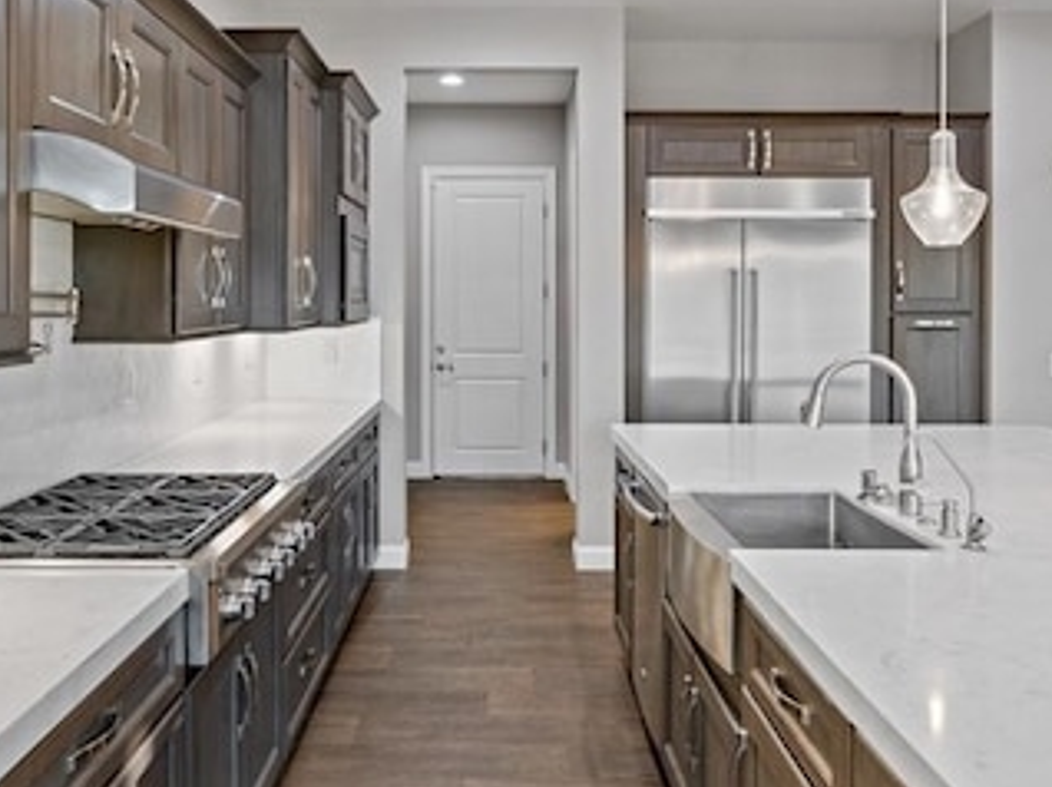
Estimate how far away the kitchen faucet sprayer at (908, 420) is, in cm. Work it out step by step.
Edge pixels: (803, 403), (922, 479)
True span ≈ 33.1 cm
Span in pixels = √((922 − 803)² + (479 − 403)²) = 141 px
Focal length ≈ 1080 px
Distance from the camera = focal length × true span / span in pixels = 1080 × 33.1 / 141 = 253.5 cm
